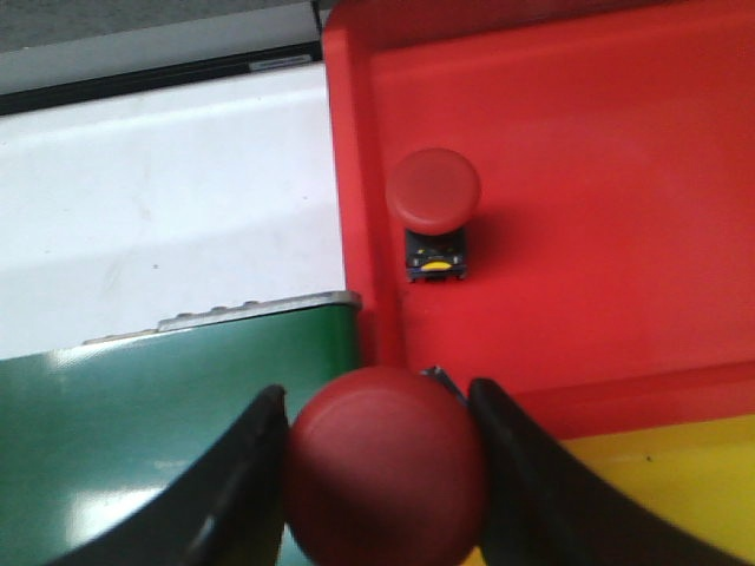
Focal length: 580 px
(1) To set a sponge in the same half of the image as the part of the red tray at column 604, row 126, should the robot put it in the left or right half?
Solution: right
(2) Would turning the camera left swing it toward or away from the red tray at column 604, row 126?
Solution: away from
